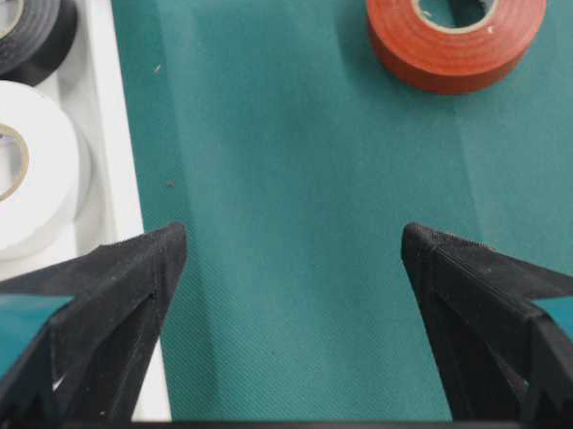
1. Please tell me the depth of the red roll located at (x=458, y=58) as seen from the camera. Use millimetres. Digits only.
248
2. I'm checking: pixel (x=96, y=378) further than 200 millimetres from the camera? Answer yes or no.
No.
3. Which one is more distant from the lens: pixel (x=85, y=395) or pixel (x=271, y=382)?
pixel (x=271, y=382)
4. Tell me how far it is between the red roll located at (x=458, y=58) and pixel (x=96, y=378). Use millimetres. Digits only.
189
